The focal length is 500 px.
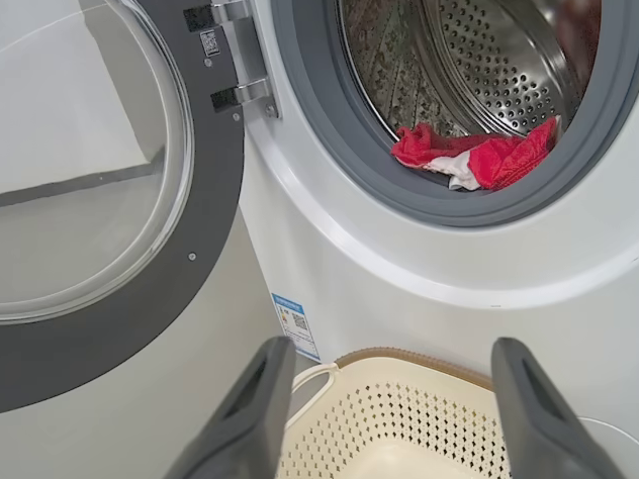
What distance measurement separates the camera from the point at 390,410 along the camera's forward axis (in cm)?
61.3

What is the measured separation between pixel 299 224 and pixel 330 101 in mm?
150

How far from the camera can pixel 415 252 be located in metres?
0.53

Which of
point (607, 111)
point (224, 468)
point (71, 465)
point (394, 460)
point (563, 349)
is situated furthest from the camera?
point (71, 465)

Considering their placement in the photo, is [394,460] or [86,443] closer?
[394,460]

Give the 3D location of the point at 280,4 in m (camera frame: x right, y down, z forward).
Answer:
(-0.035, -0.218, 0.506)

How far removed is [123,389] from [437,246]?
628mm

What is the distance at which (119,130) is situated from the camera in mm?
496

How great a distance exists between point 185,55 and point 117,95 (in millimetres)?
75

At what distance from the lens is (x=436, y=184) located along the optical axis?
0.53 metres

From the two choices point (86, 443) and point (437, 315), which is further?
point (86, 443)

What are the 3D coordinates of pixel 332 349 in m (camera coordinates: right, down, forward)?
(0.016, 0.162, 0.720)

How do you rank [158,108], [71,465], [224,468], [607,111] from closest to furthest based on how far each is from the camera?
[224,468] → [607,111] → [158,108] → [71,465]

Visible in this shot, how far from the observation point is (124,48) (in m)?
0.48

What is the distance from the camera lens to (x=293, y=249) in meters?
0.66

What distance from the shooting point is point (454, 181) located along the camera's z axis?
1.691ft

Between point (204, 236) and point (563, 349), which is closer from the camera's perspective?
point (563, 349)

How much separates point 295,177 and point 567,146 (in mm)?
324

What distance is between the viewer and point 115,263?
506mm

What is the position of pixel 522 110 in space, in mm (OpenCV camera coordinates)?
(303, -193, 749)

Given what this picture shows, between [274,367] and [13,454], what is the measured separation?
0.87 metres

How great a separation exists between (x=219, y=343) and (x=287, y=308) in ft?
0.77

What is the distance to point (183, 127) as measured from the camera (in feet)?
1.71
